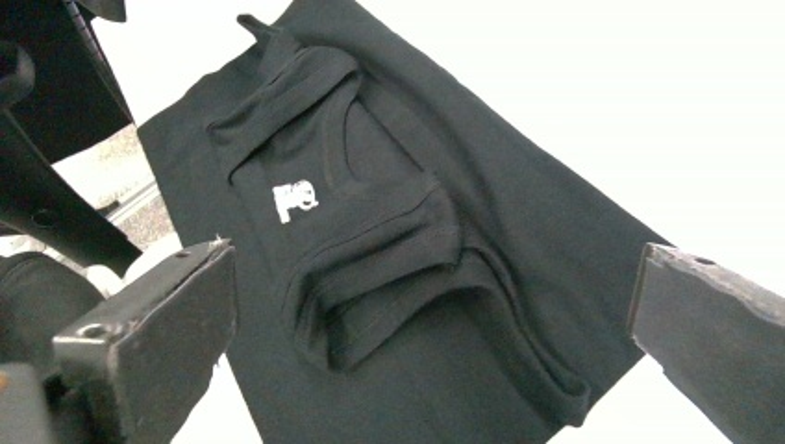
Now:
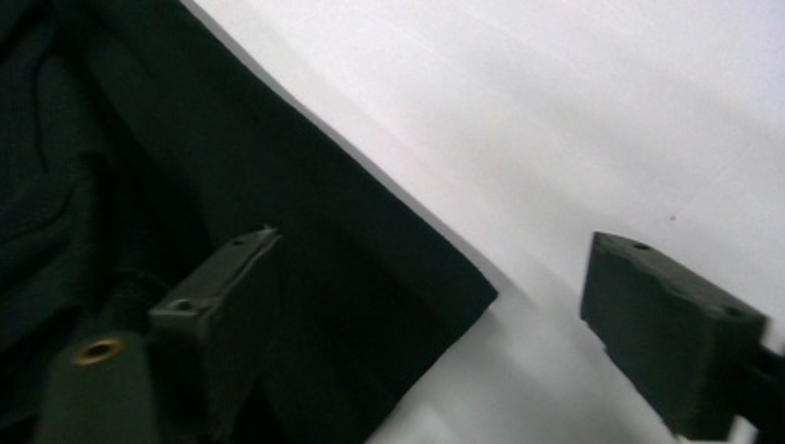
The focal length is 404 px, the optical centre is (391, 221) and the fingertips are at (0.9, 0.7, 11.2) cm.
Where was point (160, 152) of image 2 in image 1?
[443, 174]
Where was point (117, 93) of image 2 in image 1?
[397, 130]
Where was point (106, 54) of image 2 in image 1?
[384, 103]
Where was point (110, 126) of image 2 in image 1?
[403, 153]
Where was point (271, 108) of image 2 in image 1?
[541, 154]
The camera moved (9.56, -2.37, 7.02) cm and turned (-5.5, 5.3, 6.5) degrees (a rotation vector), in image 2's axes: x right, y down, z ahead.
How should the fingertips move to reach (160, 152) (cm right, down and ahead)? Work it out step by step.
In image 1: (443, 174)
Lens distortion: small
With the camera's turn undone = (443, 174) rotated by (5.5, -5.3, -6.5) degrees = (398, 131)
Parallax in x = 398 - 160 = 238 px
Pixels from centre = 398 - 391 = 7 px
Depth = (focal length * move right - pixels from centre * move ahead) / parallax = (404 * 9.56 - 7 * 7.02) / 238 = (3862.24 - 49.14) / 238 = 3813.1 / 238 = 16.0 cm
Right of the camera: about -9.3 cm
Down from the camera: about -2.8 cm
From the fingertips = (right, down, depth) - fingertips = (-9.3, -2.8, 16.0) - (0.9, 0.7, 11.2) = (-10.2, -3.5, 4.8) cm
Is that point where the fingertips would close? no
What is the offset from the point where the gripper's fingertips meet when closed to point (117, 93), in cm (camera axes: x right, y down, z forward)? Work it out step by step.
In image 1: (397, 130)
Lens distortion: small
With the camera's turn undone = (397, 130) rotated by (5.5, -5.3, -6.5) degrees = (346, 90)
Parallax in x = 346 - 117 = 229 px
Pixels from centre = 346 - 391 = -45 px
Depth = (focal length * move right - pixels from centre * move ahead) / parallax = (404 * 9.56 - (-45) * 7.02) / 229 = (3862.24 - (-315.9)) / 229 = 4178.14 / 229 = 18.2 cm
Right of the camera: about -12.5 cm
Down from the camera: about -5.9 cm
From the fingertips = (right, down, depth) - fingertips = (-12.5, -5.9, 18.2) - (0.9, 0.7, 11.2) = (-13.4, -6.6, 7.0) cm
Is that point where the fingertips would close? no
